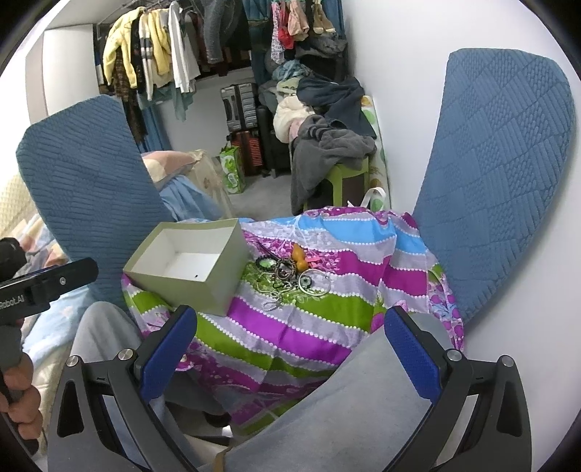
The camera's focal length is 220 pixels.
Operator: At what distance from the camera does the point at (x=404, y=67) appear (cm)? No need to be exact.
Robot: 53
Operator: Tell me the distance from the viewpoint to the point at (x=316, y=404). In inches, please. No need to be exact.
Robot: 7
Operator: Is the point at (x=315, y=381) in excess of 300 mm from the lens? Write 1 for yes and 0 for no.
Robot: 1
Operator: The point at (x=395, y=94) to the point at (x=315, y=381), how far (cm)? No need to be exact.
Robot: 101
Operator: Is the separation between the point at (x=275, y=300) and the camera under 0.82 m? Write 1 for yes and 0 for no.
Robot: 1
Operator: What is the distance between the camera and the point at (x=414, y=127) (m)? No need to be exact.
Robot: 0.59
